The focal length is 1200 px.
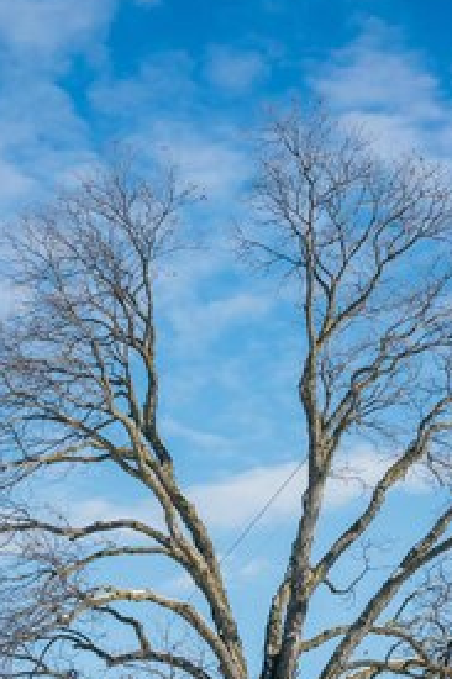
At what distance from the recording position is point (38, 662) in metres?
13.0

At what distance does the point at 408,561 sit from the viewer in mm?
14270

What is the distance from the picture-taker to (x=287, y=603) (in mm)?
14866

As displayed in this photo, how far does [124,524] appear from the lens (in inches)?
576

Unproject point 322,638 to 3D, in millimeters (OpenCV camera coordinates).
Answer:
(1187, 3701, 14547)

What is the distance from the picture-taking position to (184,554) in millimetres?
14860

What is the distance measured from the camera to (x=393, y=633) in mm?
13581

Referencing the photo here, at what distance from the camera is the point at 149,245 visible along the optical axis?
51.5 ft

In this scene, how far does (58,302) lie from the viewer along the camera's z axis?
14.7m

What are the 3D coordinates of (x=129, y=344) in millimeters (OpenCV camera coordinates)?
(-1229, 88, 15642)

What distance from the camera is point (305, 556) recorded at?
49.2 feet
